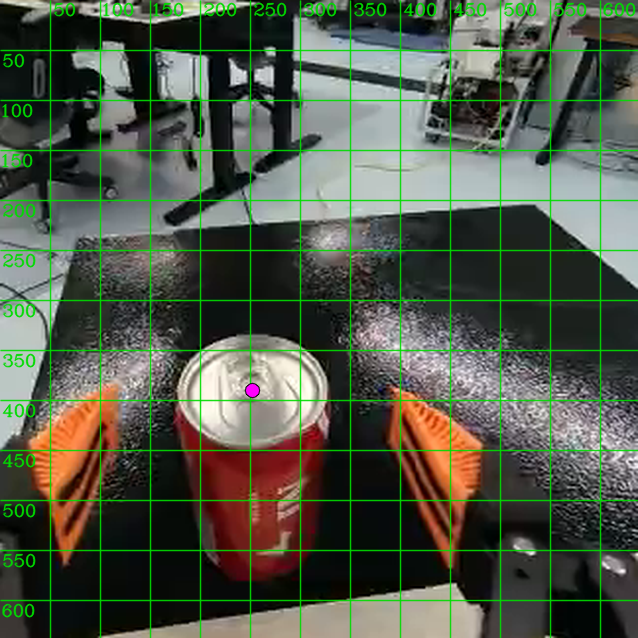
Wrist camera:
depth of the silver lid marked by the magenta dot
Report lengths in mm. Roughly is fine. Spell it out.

One hundred sixty-seven millimetres

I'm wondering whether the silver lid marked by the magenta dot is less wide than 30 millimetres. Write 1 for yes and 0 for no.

0

